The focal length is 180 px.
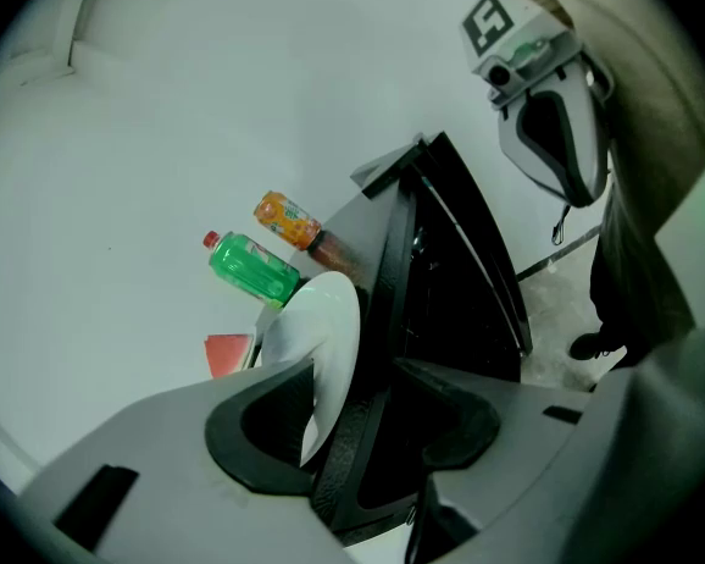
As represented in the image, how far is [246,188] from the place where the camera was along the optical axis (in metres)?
0.49

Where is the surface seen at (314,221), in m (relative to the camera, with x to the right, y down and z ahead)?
(-0.067, -0.105, 0.307)

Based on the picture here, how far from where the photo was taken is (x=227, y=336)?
0.24m

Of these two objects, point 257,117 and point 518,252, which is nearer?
point 257,117

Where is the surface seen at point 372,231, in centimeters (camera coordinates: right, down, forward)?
(1.6, -4.1, 14.4)

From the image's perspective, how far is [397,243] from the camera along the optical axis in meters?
0.14

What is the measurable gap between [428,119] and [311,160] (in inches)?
15.06

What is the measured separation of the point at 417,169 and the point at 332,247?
144mm

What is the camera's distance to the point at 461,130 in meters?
0.40

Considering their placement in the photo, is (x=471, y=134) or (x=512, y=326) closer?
(x=471, y=134)

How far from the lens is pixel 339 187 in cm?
58.7

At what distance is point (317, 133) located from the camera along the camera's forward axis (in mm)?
459

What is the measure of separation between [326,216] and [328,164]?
19.5 cm

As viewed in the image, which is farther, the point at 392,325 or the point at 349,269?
the point at 349,269

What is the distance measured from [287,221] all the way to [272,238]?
0.958ft

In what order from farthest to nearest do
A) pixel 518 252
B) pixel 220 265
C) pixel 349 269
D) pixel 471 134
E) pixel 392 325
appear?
pixel 518 252 > pixel 471 134 > pixel 220 265 > pixel 349 269 > pixel 392 325

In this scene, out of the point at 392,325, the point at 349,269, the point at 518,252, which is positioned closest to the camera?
the point at 392,325

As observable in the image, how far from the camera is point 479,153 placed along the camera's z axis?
17.40 inches

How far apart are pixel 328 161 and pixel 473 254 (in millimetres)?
501

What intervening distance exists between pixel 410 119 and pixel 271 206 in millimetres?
481

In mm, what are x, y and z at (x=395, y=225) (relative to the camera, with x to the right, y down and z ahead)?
(37, -49, 152)

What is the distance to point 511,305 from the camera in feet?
1.37

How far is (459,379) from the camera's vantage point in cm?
6.0
